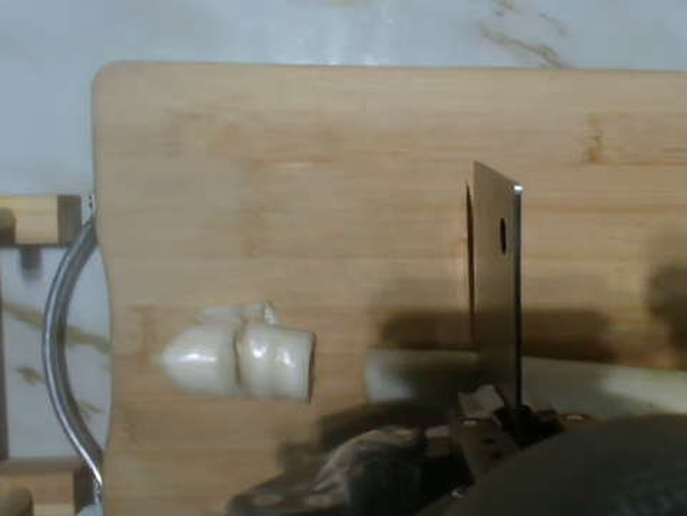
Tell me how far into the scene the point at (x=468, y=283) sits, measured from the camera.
27.0 centimeters.
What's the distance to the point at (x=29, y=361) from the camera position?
29.3 centimeters.
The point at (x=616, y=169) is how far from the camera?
26.5 centimeters.
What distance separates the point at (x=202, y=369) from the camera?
25.5 centimeters.
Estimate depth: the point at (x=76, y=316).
29.1 centimeters.
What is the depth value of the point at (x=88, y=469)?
28.7 centimeters.
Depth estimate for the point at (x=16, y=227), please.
27.0 centimeters.
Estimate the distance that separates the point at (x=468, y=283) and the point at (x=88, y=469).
18.1 centimeters.
